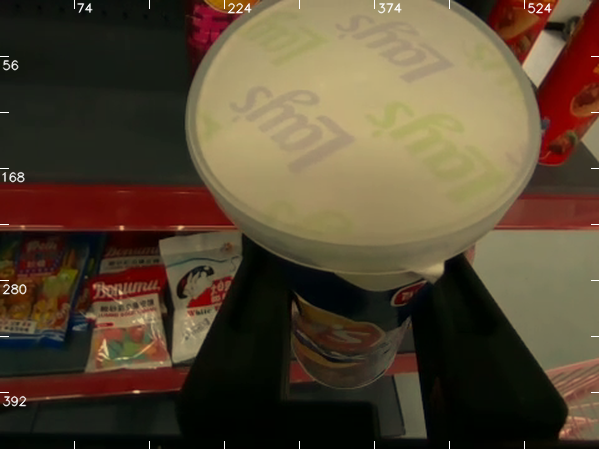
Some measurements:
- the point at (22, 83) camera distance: 42.4 cm
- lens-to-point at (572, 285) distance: 150.3 cm
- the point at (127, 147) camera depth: 37.3 cm
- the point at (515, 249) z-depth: 157.2 cm
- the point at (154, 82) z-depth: 45.6 cm
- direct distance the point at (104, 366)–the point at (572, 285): 157.4 cm
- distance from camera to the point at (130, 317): 68.1 cm
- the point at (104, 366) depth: 65.4 cm
